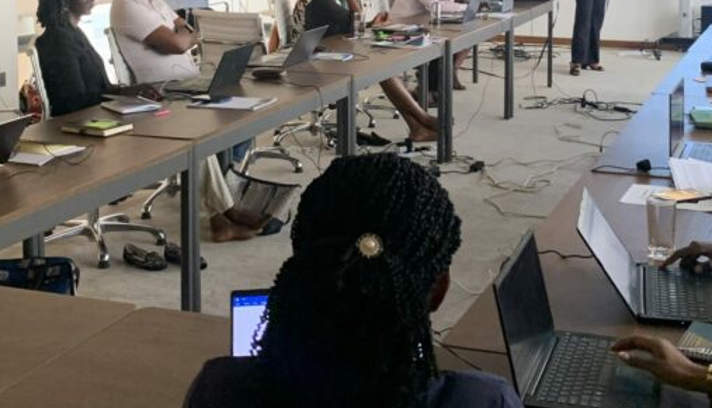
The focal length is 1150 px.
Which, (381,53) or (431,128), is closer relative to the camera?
(381,53)

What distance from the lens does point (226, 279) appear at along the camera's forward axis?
15.0 feet

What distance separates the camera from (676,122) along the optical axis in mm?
3892

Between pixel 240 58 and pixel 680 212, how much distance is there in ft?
7.11

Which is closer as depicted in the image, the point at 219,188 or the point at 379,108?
the point at 219,188

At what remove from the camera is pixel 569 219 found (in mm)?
2825

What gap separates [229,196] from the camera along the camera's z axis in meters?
5.11

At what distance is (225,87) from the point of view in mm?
4462

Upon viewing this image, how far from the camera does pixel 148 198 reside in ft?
18.4

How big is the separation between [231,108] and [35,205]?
142 cm

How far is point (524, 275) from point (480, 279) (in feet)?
8.63

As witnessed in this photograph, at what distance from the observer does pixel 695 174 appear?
3144mm

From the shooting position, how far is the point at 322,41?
628 centimetres

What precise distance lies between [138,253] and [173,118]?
88cm

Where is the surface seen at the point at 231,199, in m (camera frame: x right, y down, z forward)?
(-0.54, -0.02, 5.13)

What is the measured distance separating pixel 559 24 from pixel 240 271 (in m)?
7.93

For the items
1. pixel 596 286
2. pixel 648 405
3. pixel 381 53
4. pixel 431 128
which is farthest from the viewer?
pixel 431 128

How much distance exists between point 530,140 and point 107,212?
2.77 meters

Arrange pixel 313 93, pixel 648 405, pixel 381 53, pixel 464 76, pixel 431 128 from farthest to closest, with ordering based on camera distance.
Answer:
pixel 464 76
pixel 431 128
pixel 381 53
pixel 313 93
pixel 648 405

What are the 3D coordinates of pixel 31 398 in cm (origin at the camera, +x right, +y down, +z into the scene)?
(-49, 30, 184)

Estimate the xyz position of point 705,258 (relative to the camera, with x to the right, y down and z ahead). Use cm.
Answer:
(74, 12, 238)

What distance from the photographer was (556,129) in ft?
24.3
